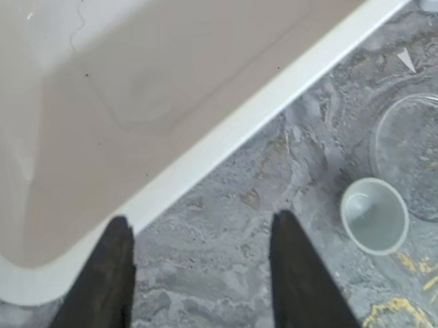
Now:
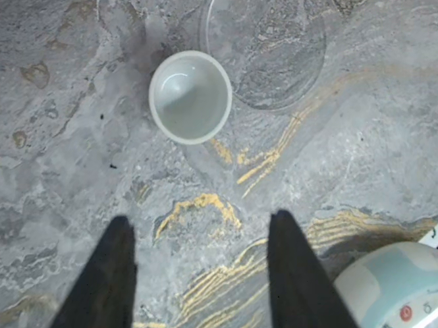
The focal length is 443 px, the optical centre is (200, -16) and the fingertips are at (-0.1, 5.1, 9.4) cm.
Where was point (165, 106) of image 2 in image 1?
[352, 221]
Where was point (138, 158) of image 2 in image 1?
[336, 266]
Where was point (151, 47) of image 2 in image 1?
[332, 173]
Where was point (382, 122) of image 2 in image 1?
out of view
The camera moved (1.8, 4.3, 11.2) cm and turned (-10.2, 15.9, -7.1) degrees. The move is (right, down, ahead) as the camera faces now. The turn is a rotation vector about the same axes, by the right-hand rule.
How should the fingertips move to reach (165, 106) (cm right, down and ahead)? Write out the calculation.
In image 1: (352, 221)
Lens distortion: small, but non-square pixels can throw off triangulation
Depth by eye ~ 26.3 cm
Right of the camera ~ -2.0 cm
Down from the camera ~ 6.7 cm
From the fingertips = (right, down, depth) - fingertips = (-2.0, 6.7, 26.3) - (-0.1, 5.1, 9.4) = (-1.9, 1.6, 16.9) cm
If I closed now, would that point be between the fingertips? no
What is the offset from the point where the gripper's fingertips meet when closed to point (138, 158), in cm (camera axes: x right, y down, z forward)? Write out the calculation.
In image 1: (336, 266)
Lens distortion: small, but non-square pixels can throw off triangulation
Depth by eye ~ 26.0 cm
Right of the camera ~ -3.6 cm
Down from the camera ~ 9.5 cm
From the fingertips = (right, down, depth) - fingertips = (-3.6, 9.5, 26.0) - (-0.1, 5.1, 9.4) = (-3.5, 4.4, 16.6) cm
If I closed now, would that point be between the fingertips? no
